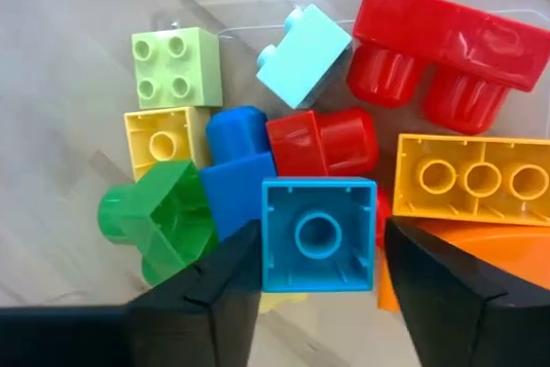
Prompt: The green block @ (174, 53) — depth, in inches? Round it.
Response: Approximately 6 in.

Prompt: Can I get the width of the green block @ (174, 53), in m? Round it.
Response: Somewhere near 0.04 m.

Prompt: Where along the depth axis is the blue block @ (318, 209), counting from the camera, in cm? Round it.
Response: I'd say 10 cm.

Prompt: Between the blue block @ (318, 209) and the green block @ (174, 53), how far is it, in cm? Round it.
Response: Looks like 10 cm.

